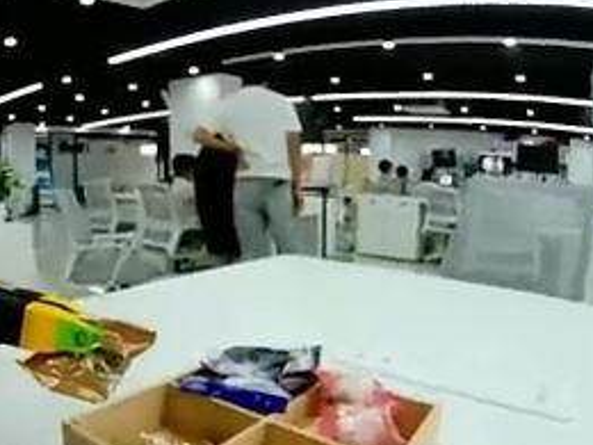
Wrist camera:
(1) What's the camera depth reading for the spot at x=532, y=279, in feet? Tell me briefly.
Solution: Estimated at 4.0 ft.
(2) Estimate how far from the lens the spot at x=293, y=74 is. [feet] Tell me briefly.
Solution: About 19.4 ft.
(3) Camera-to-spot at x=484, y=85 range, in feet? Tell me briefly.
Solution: Depth: 20.0 ft.
